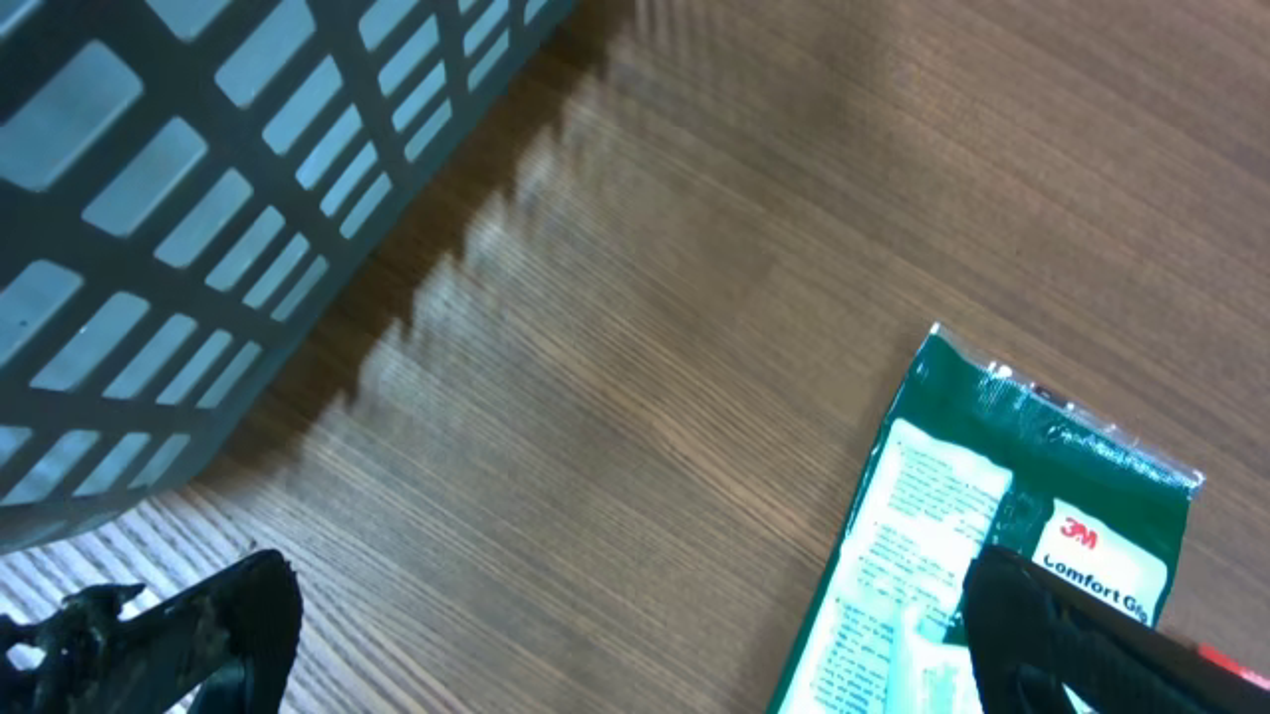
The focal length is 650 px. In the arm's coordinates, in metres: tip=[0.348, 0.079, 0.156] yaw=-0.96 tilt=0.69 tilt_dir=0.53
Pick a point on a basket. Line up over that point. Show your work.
Basket: at (179, 199)
Going straight down, the gripper lands at: (604, 536)
Error right in the picture ≈ -0.101 m
Error up in the picture ≈ 0.078 m
Picture right, in the arm's axes = (cos(yaw), sin(yaw)) = (cos(-0.96), sin(-0.96)) = (0.574, -0.819)
Picture up, in the arm's axes = (-sin(yaw), cos(yaw)) = (0.819, 0.574)
Move = error right × picture right + error up × picture up = -0.101 × (0.574, -0.819) + 0.078 × (0.819, 0.574) = (0.006, 0.127) m
New position = tip + move = (0.348, 0.079) + (0.006, 0.127) = (0.354, 0.206) m
Distance to move = √(0.006² + 0.127²) = 0.127 m
Lined up to begin with (within 0.02 m)? 0.127 ≥ 0.02, so no
